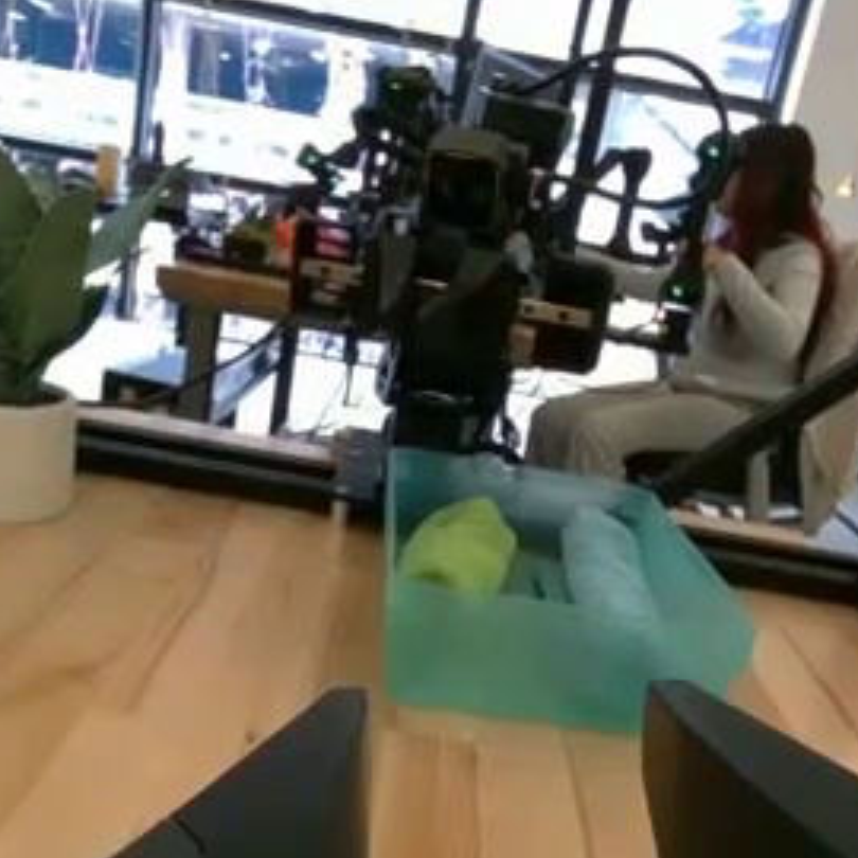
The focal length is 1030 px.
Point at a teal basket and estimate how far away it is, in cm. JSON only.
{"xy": [506, 656], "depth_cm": 49.4}
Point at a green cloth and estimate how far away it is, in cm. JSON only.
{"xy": [465, 541], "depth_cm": 59.3}
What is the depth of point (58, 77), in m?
3.559
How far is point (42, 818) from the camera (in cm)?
37.1
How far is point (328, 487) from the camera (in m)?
0.755
